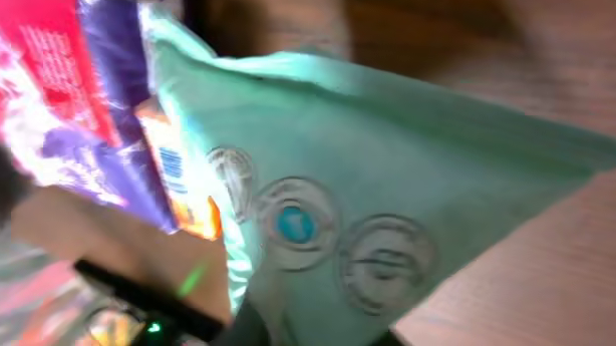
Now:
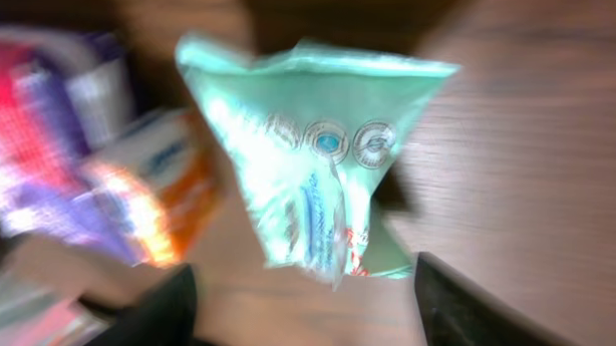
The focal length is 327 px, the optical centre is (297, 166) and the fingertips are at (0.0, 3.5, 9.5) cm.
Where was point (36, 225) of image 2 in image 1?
[53, 181]
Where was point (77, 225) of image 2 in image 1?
[105, 185]
